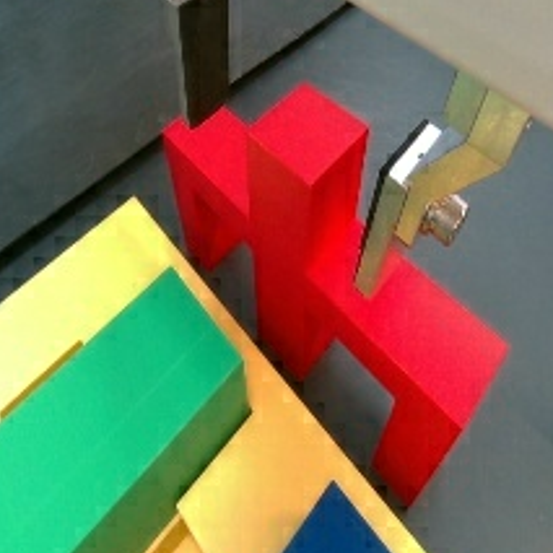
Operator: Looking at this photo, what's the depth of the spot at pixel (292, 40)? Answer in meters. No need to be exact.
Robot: It's roughly 0.34m from the lens.
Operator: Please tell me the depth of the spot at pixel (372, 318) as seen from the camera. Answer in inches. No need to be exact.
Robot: Roughly 6in from the viewpoint.
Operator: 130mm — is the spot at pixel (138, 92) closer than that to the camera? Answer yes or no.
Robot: No.
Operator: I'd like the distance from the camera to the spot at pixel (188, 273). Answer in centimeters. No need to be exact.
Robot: It's about 17cm away.
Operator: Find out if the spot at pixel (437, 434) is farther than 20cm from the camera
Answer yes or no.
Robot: No.
